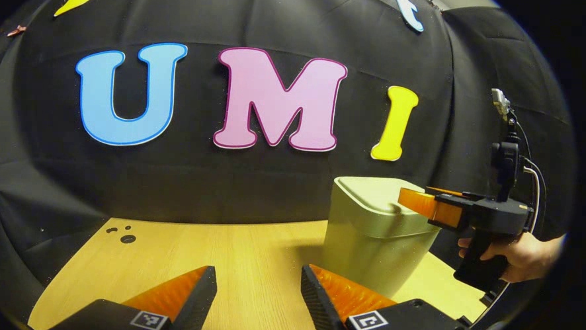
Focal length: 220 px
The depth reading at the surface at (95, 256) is 35 centimeters.
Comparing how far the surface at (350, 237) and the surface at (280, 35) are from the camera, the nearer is the surface at (350, 237).
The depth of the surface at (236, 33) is 43 centimeters.
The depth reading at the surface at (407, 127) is 70 centimeters.
